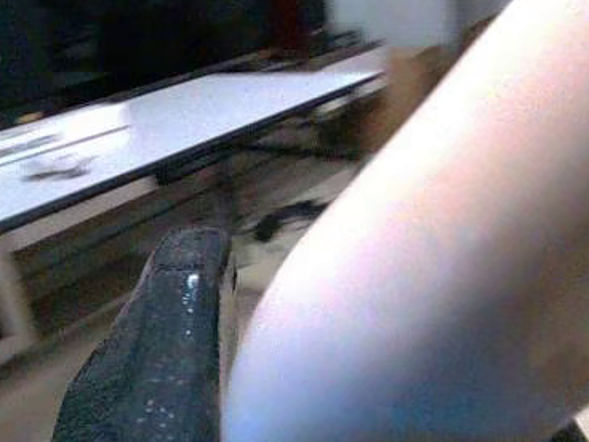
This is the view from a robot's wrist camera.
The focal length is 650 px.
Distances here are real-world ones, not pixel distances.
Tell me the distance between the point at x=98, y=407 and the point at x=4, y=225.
approximately 97.8 cm

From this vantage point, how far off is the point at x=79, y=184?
approximately 107.0 cm

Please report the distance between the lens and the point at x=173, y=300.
approximately 7.1 cm

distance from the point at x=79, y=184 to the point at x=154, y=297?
approximately 106.1 cm

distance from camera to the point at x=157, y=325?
approximately 6.7 cm

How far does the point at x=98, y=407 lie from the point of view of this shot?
approximately 6.1 cm

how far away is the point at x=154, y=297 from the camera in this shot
approximately 7.2 cm

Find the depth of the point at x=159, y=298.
approximately 7.2 cm

